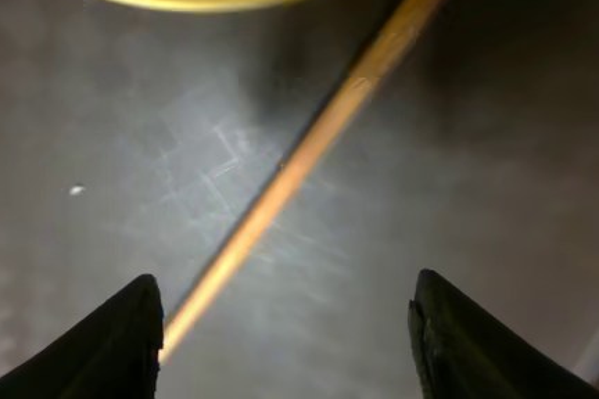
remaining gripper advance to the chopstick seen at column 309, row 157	5.3 centimeters
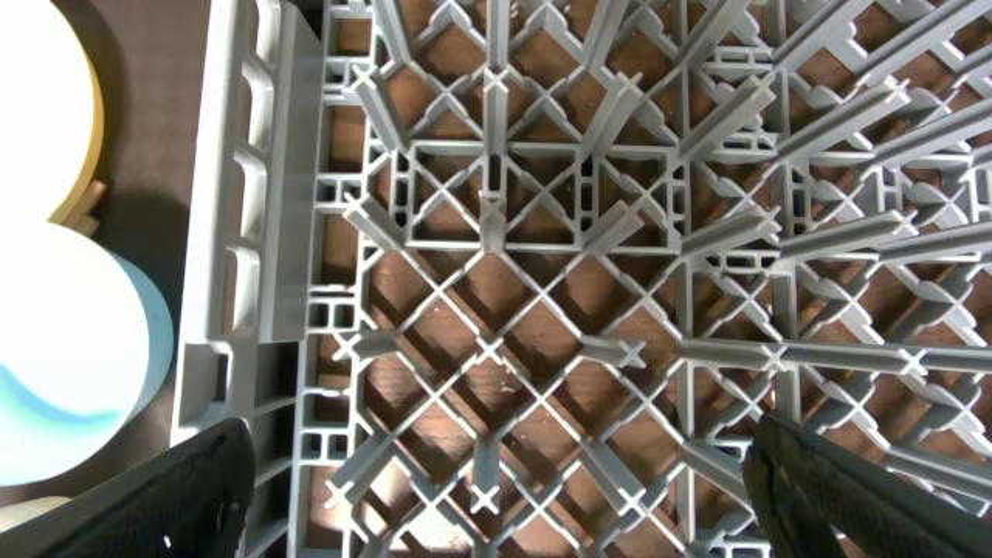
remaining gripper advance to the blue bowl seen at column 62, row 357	15.6 centimeters
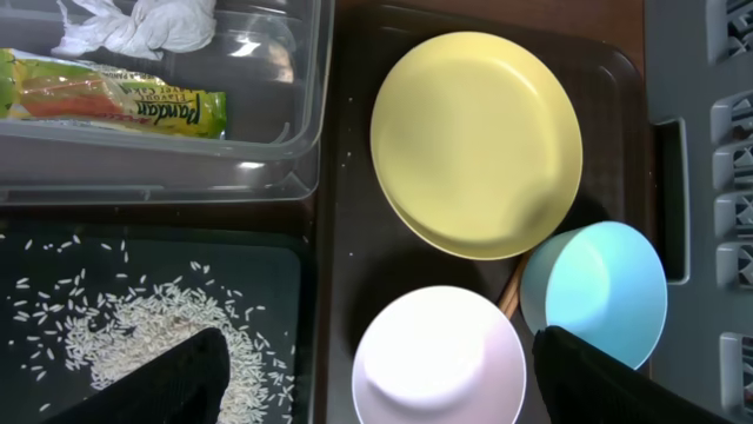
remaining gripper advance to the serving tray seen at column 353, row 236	18.9 centimeters
